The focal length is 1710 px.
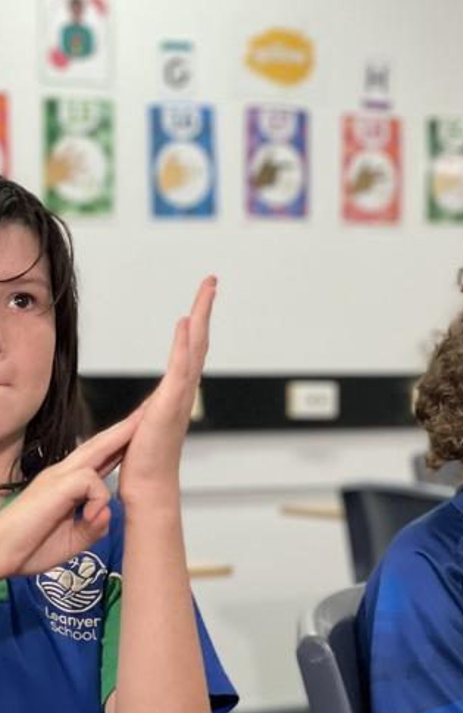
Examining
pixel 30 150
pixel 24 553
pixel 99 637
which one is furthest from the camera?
pixel 30 150

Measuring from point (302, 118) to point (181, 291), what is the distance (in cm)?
65

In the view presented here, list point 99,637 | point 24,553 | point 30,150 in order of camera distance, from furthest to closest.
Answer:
1. point 30,150
2. point 99,637
3. point 24,553

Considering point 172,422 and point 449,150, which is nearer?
point 172,422

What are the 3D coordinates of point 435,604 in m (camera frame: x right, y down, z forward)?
(0.19, 0.22, 1.53)

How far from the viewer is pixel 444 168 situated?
17.1 feet

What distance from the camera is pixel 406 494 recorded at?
3.10 m

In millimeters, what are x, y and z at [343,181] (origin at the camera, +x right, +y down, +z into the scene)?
(329, -512, 5073)

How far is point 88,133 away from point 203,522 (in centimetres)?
112

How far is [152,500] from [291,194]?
12.4 feet

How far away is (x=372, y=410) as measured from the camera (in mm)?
5044

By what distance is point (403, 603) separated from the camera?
1.53m

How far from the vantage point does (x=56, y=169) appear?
15.3ft

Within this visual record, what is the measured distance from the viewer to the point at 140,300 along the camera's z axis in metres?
4.73

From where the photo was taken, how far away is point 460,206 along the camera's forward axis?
5.24 metres

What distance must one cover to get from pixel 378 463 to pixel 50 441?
11.9ft

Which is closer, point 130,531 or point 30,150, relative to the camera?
point 130,531

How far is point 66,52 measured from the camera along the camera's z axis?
468 cm

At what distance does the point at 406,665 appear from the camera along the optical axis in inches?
58.8

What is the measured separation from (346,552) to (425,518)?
348 centimetres

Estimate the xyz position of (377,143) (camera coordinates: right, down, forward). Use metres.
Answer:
(0.43, -0.63, 5.13)

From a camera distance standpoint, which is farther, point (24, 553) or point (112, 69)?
point (112, 69)

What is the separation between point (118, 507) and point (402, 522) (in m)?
1.79
